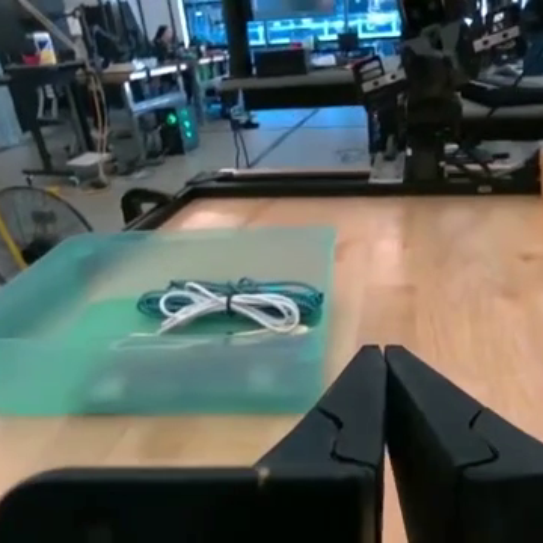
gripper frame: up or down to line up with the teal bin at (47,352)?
Down
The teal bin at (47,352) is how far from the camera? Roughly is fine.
~30 cm
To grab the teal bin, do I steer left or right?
Left
